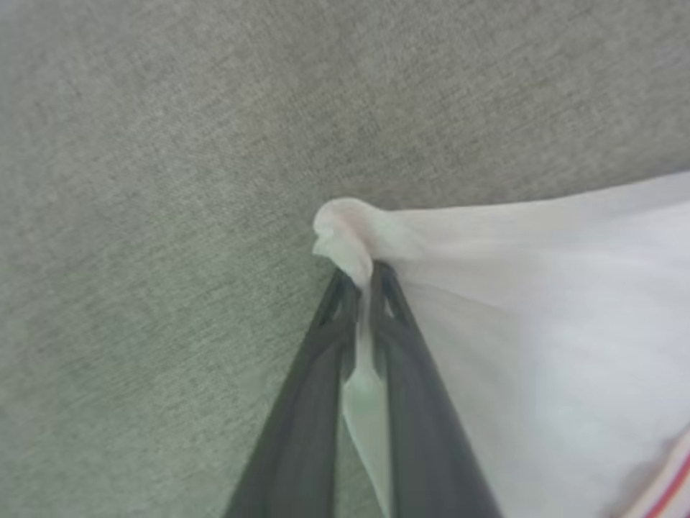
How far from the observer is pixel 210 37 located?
7.1 cm

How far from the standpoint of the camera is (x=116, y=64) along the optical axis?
0.244ft

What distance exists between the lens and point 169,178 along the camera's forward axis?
77 millimetres

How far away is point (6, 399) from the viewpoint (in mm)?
93

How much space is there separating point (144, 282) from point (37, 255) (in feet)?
0.087

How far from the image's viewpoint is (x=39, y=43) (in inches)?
3.00

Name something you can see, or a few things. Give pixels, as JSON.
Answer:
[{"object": "white sleeve", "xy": [603, 287]}]

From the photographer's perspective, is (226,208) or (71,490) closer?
(226,208)

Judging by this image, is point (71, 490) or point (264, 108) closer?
point (264, 108)

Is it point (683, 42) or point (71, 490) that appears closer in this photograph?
point (683, 42)

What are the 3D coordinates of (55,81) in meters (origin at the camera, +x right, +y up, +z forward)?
(-0.062, 0.038, 0.077)

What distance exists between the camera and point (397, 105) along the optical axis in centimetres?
7.6

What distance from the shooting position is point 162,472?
0.093 m

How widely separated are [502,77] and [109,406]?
0.400 ft

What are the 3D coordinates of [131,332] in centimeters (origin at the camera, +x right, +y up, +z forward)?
(-4.9, -1.7, 8.5)

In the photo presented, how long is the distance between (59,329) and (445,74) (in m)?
0.108

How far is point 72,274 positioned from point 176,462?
0.053 metres

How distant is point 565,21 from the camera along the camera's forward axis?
0.070m
